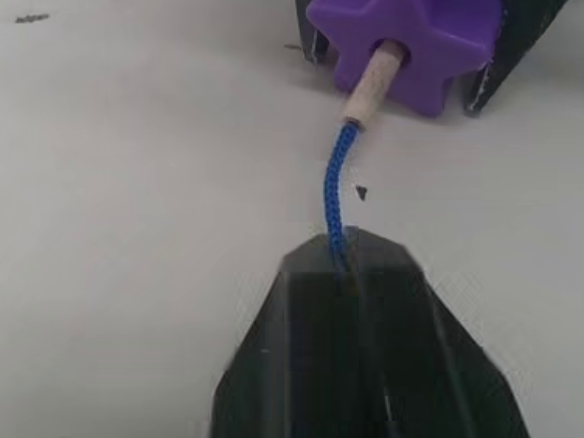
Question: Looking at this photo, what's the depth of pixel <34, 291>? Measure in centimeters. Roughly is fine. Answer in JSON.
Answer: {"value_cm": 10}

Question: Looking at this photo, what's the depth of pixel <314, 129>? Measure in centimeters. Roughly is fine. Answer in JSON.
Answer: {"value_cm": 12}

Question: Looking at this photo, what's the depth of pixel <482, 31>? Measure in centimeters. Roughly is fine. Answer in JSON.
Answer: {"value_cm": 10}

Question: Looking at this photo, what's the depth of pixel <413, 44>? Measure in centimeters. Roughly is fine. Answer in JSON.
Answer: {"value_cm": 11}

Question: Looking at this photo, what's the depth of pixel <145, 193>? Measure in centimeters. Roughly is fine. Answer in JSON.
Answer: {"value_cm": 11}

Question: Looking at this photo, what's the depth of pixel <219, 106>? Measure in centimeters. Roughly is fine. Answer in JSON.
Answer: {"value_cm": 12}

